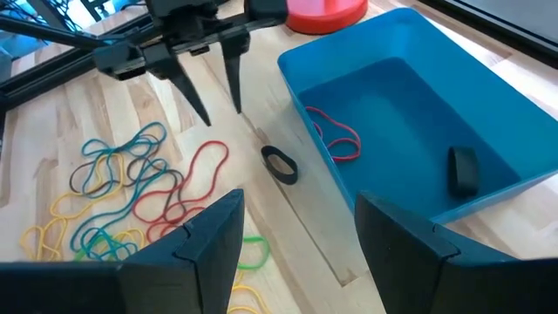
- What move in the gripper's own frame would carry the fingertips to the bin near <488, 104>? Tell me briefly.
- Approximately 20.6 centimetres to the right, 0.4 centimetres up and 19.4 centimetres forward.
